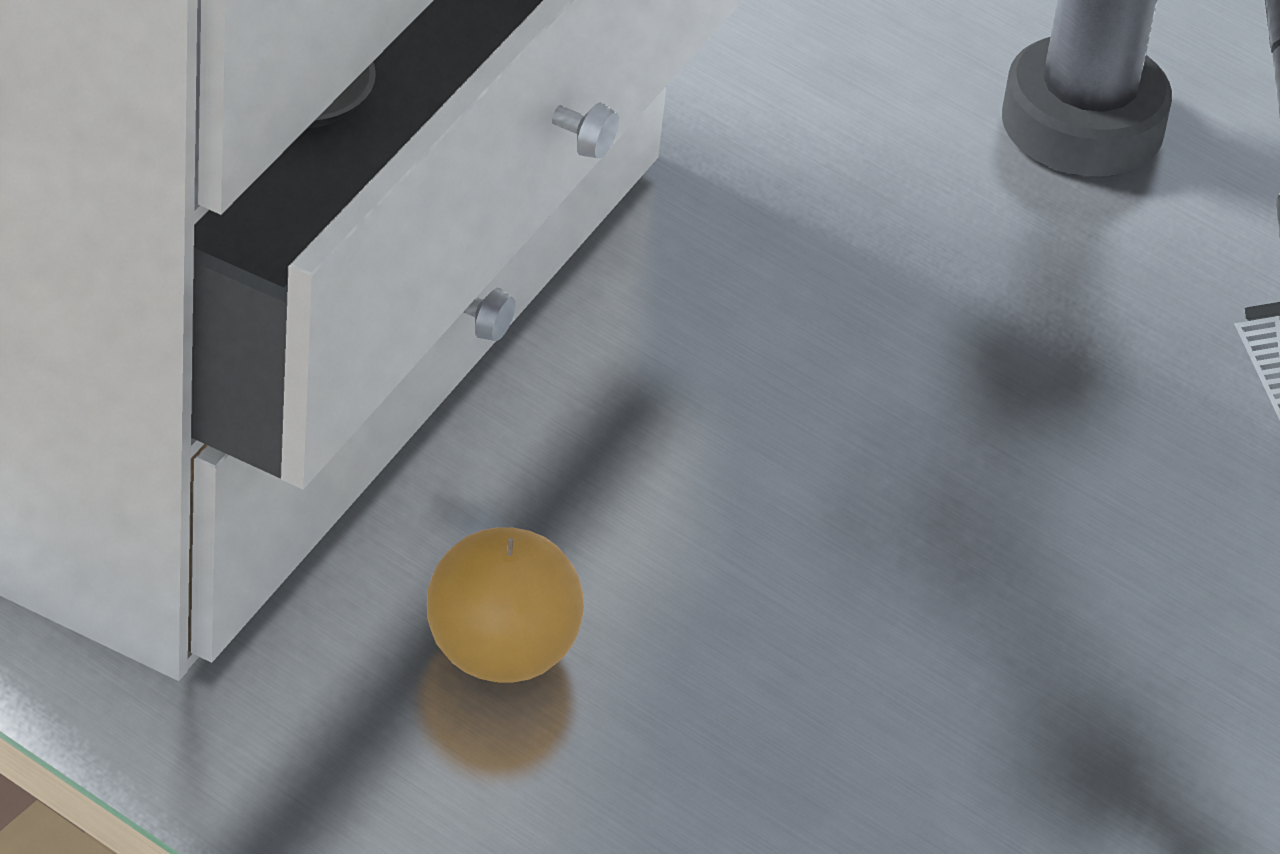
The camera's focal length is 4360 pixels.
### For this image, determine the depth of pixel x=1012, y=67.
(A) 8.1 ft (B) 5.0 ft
(A)

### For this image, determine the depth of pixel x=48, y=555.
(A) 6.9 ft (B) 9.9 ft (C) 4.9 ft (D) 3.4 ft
(A)

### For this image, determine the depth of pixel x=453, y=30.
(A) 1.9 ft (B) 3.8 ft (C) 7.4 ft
(C)

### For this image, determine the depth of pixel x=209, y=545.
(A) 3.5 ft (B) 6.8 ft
(B)

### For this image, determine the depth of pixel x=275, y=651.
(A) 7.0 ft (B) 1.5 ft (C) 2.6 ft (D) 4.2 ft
(A)

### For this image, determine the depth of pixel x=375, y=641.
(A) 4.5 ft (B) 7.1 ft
(B)

